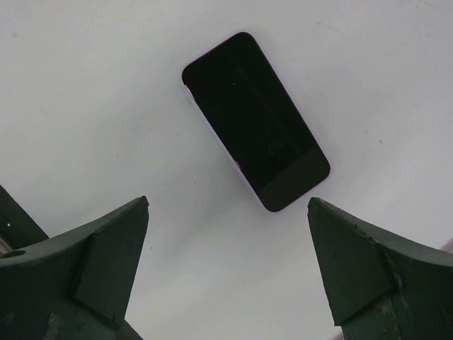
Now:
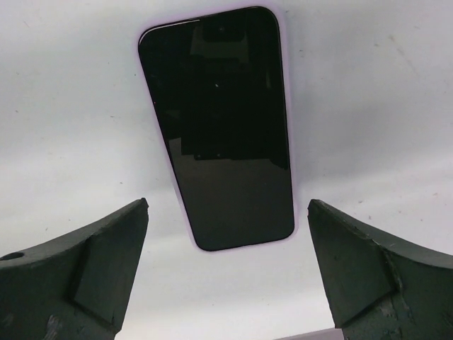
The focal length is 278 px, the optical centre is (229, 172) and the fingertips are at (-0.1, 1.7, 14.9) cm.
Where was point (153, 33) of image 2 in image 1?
[188, 68]
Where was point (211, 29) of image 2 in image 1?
[218, 55]
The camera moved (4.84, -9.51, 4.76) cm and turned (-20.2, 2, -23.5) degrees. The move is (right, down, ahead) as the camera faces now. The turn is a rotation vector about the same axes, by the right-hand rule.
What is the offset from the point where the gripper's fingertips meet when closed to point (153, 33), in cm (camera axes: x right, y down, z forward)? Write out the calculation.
Same point in image 1: (188, 68)
Lens distortion: small
Corrected for the turn = (188, 68) rotated by (20.2, -2, 23.5) degrees = (246, -78)
Disparity in y = -78 − 33 = -111 px
Pixels from centre = -78 − 172 = -250 px
Depth = (focal length × move down − pixels from centre × move ahead) ÷ disparity = (278 × (-9.51) − (-250) × 4.76) ÷ (-111) = (-2643.78 − (-1190)) ÷ (-111) = -1453.78 ÷ (-111) = 13.1 cm
Right of the camera = (x − centre x) × depth ÷ focal length = (153 − 229) × 13.1 ÷ 278 = -3.6 cm
Down from the camera = (y − centre y) × depth ÷ focal length = (33 − 172) × 13.1 ÷ 278 = -6.5 cm
From the fingertips = (right, down, depth) − fingertips = (-3.6, -6.5, 13.1) − (-0.1, 1.7, 14.9) = (-3.5, -8.2, -1.8) cm
If I closed now, would that point be between the fingertips? no
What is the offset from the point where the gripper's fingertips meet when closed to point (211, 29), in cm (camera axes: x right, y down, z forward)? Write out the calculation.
Same point in image 1: (218, 55)
Lens distortion: small
Corrected for the turn = (218, 55) rotated by (20.2, -2, 23.5) degrees = (288, -79)
Disparity in y = -79 − 29 = -108 px
Pixels from centre = -79 − 172 = -251 px
Depth = (focal length × move down − pixels from centre × move ahead) ÷ disparity = (278 × (-9.51) − (-251) × 4.76) ÷ (-108) = (-2643.78 − (-1194.76)) ÷ (-108) = -1449.02 ÷ (-108) = 13.4 cm
Right of the camera = (x − centre x) × depth ÷ focal length = (211 − 229) × 13.4 ÷ 278 = -0.9 cm
Down from the camera = (y − centre y) × depth ÷ focal length = (29 − 172) × 13.4 ÷ 278 = -6.9 cm
From the fingertips = (right, down, depth) − fingertips = (-0.9, -6.9, 13.4) − (-0.1, 1.7, 14.9) = (-0.8, -8.6, -1.5) cm
If I closed now, would that point be between the fingertips? no
